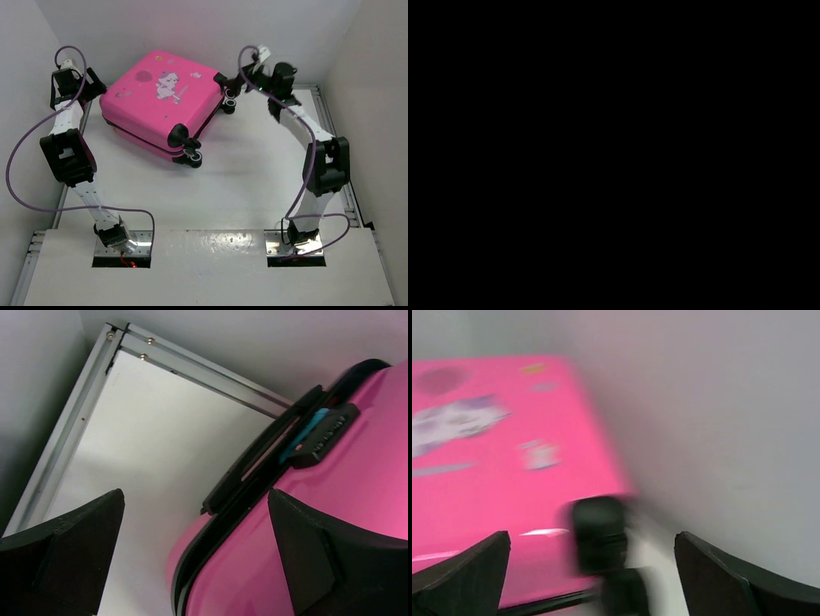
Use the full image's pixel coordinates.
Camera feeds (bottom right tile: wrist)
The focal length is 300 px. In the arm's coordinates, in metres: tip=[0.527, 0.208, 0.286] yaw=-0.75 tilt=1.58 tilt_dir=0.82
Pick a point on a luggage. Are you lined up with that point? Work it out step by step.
Luggage: pixel (463, 462)
Spot straight below the gripper: (593, 597)
Offset right in the image ≈ -0.121 m
Offset up in the image ≈ 0.127 m
Image right, in the arm's axes = (cos(yaw), sin(yaw)) = (cos(-0.75), sin(-0.75)) = (0.732, -0.682)
Image up, in the arm's axes = (-sin(yaw), cos(yaw)) = (0.682, 0.732)
Move = offset right * image right + offset up * image up = -0.121 * (0.732, -0.682) + 0.127 * (0.682, 0.732) = (-0.002, 0.175) m
Goal = tip + move = (0.527, 0.208) + (-0.002, 0.175) = (0.525, 0.383) m
Length of the move = sqrt((-0.002)^2 + 0.175^2) = 0.175 m
Lined up (within 0.02 m)? 0.175 >= 0.02, so no
